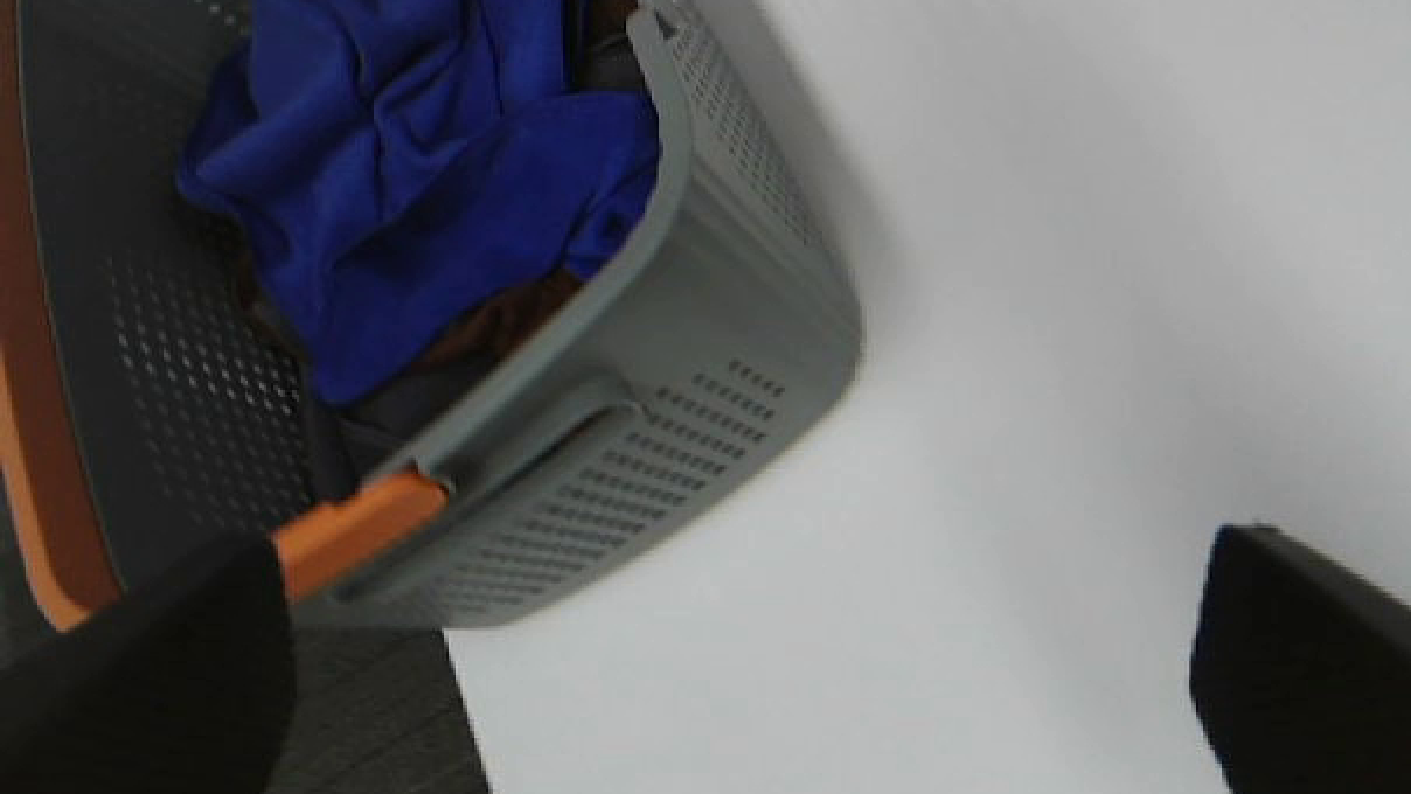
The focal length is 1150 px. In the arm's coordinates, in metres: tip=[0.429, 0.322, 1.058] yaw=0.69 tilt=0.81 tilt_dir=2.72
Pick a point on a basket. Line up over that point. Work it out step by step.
Basket: pixel (148, 409)
Going straight down, the gripper lands at: (1117, 693)
Error right in the picture ≈ -0.337 m
Error up in the picture ≈ 0.103 m
Picture right, in the arm's axes = (cos(yaw), sin(yaw)) = (cos(0.69), sin(0.69)) = (0.771, 0.637)
Picture up, in the arm's axes = (-sin(yaw), cos(yaw)) = (-0.637, 0.771)
Move = error right * picture right + error up * picture up = -0.337 * (0.771, 0.637) + 0.103 * (-0.637, 0.771) = (-0.325, -0.135) m
Target = tip + move = (0.429, 0.322) + (-0.325, -0.135) = (0.104, 0.187) m
Length of the move = sqrt((-0.325)^2 + (-0.135)^2) = 0.352 m
Lined up before the move (within 0.02 m)? 0.352 >= 0.02, so no
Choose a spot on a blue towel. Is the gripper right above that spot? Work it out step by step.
Blue towel: pixel (398, 141)
Going straight down, the gripper lands at: (1117, 693)
Error right in the picture ≈ -0.274 m
Error up in the picture ≈ 0.231 m
Picture right, in the arm's axes = (cos(yaw), sin(yaw)) = (cos(0.69), sin(0.69)) = (0.771, 0.637)
Picture up, in the arm's axes = (-sin(yaw), cos(yaw)) = (-0.637, 0.771)
Move = error right * picture right + error up * picture up = -0.274 * (0.771, 0.637) + 0.231 * (-0.637, 0.771) = (-0.358, 0.004) m
Target = tip + move = (0.429, 0.322) + (-0.358, 0.004) = (0.071, 0.326) m
Length of the move = sqrt((-0.358)^2 + 0.004^2) = 0.358 m
Lined up (within 0.02 m)? 0.358 >= 0.02, so no
